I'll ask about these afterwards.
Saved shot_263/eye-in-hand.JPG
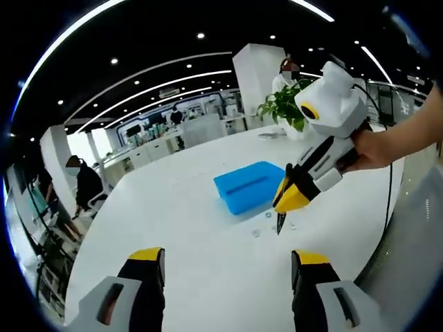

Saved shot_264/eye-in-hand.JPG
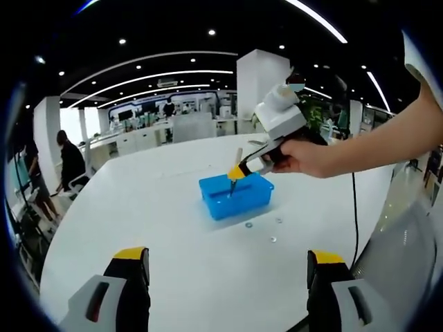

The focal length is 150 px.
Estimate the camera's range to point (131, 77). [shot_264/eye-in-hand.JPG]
Estimated at 2.82 m.
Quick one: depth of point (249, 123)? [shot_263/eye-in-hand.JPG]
That's 3.32 m.
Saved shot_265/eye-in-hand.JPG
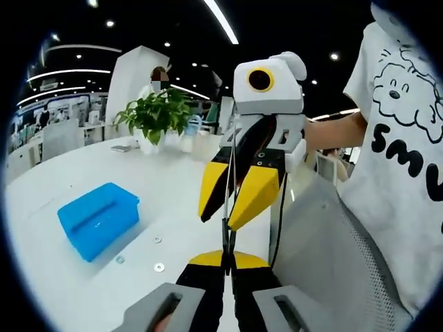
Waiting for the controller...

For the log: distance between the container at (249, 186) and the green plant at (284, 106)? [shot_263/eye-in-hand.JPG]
Around 0.49 m, point to point.
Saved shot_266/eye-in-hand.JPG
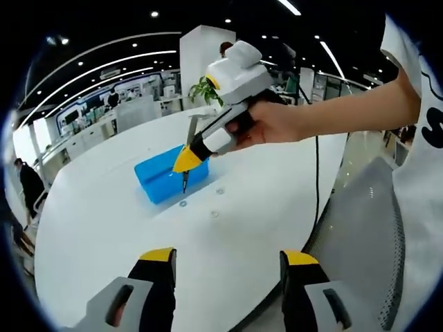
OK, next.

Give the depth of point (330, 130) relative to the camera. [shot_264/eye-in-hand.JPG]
It's about 0.63 m away.
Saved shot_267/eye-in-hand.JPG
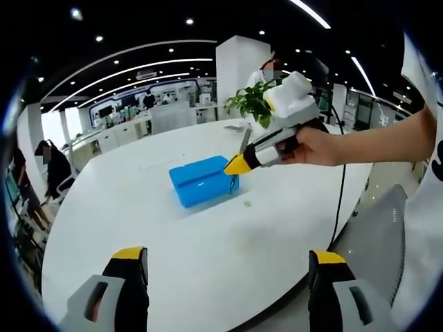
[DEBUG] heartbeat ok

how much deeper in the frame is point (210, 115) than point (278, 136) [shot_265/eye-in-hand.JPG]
Approximately 1.70 m.
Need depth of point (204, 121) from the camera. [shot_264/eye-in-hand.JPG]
The camera is 1.82 m from point (204, 121).
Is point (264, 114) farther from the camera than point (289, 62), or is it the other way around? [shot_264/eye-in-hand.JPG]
Point (289, 62), by depth.
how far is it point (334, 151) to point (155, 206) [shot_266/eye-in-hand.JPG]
Roughly 0.67 m.
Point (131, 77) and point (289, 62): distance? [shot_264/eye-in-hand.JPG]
It comes to 4.42 m.
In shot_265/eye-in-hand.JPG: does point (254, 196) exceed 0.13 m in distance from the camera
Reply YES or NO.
NO
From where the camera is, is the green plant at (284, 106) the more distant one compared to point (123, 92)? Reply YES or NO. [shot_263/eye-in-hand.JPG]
NO
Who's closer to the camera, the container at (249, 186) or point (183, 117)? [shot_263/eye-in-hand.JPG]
Closer: the container at (249, 186)
